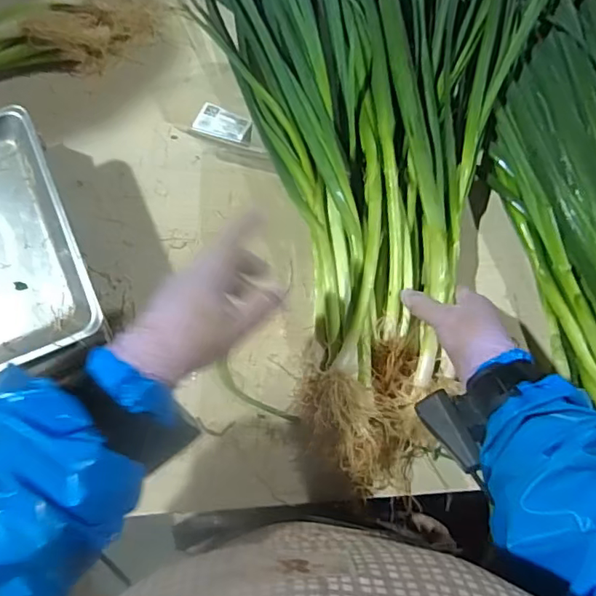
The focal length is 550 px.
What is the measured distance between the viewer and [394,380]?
53.9 cm

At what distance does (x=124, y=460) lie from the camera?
1.076 ft

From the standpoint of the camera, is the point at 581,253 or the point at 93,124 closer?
the point at 581,253

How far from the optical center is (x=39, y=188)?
0.50 meters

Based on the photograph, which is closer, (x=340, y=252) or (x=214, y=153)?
(x=340, y=252)

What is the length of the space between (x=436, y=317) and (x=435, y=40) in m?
0.33

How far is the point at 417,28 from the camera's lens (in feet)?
2.07

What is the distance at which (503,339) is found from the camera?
18.91 inches

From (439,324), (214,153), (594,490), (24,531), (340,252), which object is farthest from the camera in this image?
(214,153)

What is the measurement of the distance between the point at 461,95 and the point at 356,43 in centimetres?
13.0

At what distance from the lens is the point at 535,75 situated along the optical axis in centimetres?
61.7

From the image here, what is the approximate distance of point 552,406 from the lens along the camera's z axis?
1.327ft

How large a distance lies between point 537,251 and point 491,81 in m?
0.19

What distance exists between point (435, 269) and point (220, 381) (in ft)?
0.81

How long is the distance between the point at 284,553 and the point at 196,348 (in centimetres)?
13.5

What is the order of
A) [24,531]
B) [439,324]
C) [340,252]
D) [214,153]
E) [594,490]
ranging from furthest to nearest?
1. [214,153]
2. [340,252]
3. [439,324]
4. [594,490]
5. [24,531]

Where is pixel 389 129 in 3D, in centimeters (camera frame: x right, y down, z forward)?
(9.4, -17.6, 58.1)

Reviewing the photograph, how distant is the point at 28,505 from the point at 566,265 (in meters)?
0.53

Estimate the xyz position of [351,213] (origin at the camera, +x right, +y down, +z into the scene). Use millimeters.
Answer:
(54, -86, 563)

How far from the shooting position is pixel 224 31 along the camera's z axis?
2.171 feet

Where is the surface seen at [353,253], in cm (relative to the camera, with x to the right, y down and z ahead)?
(5.5, -4.5, 55.9)

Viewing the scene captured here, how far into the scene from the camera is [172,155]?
0.63 meters
